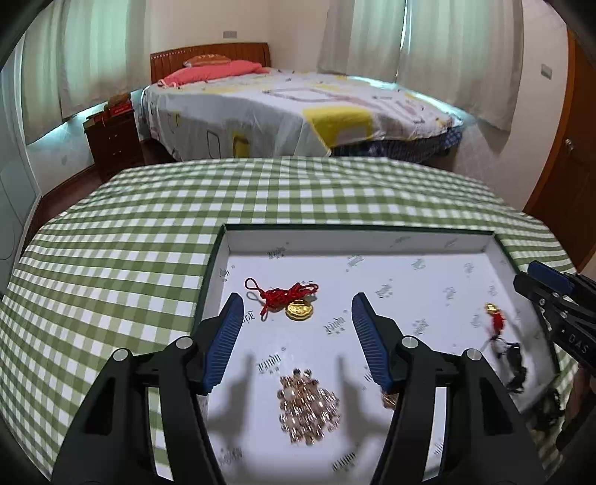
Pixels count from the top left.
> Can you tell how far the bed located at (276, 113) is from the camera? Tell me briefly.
I'd estimate 43.5cm.
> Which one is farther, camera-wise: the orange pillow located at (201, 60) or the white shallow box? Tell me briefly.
The orange pillow, by depth.
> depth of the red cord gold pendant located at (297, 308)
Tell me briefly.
17.6cm.
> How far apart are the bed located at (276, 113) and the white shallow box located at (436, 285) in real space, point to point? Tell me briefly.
Roughly 43.6cm.
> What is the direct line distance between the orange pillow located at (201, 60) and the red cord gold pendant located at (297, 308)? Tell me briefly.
Somewhere around 220.8cm.
